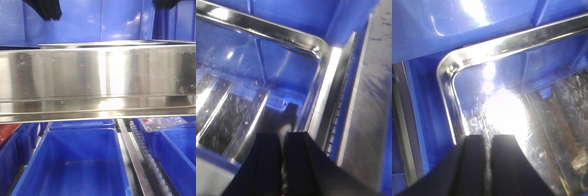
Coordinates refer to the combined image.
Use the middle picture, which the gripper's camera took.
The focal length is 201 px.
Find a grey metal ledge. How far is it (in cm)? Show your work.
Location: (364, 106)
Endpoints: (352, 90), (390, 95)
Apparent size = sqrt((390 - 352)^2 + (95 - 90)^2) = 38 px
True size ≈ 4.2 cm
Distance = focal length * true size / apparent size = 201 * 4.2 / 38 = 22.2 cm
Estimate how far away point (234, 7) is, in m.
0.287
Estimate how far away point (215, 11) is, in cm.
29.5
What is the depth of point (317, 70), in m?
0.273
